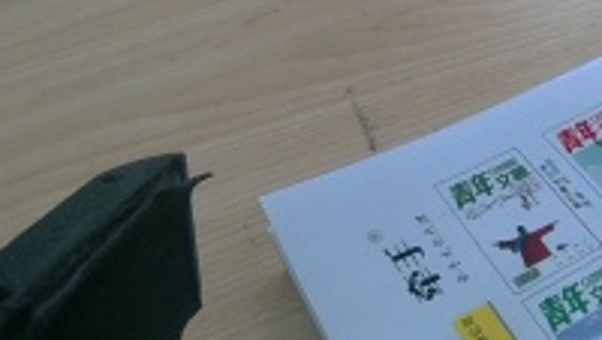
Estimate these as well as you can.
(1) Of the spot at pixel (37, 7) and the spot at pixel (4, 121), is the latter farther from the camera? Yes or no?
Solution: No
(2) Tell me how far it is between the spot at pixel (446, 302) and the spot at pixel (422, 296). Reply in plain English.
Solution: 0.6 centimetres
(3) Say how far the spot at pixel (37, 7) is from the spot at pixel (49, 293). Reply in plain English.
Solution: Close to 25.5 centimetres.
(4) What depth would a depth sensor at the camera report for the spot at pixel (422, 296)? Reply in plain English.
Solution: Approximately 14.5 centimetres.
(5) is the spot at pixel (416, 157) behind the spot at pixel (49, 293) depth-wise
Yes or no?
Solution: Yes
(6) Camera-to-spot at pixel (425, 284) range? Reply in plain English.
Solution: Approximately 14.6 centimetres.
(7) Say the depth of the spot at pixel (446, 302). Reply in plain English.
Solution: Close to 14.3 centimetres.
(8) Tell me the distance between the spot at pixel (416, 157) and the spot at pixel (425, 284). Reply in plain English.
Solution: I'd say 3.6 centimetres.
